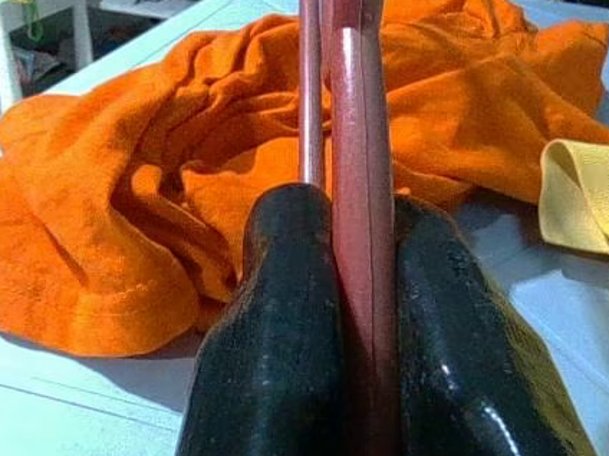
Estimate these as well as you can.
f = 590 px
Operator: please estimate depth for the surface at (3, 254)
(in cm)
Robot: 19
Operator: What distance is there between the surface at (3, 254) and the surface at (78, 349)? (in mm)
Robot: 42
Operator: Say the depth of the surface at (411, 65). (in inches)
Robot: 10
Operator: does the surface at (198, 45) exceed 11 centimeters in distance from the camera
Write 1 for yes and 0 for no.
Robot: 1
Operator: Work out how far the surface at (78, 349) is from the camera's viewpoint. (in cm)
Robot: 17
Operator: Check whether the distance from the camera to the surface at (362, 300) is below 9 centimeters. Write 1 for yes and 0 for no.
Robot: 1
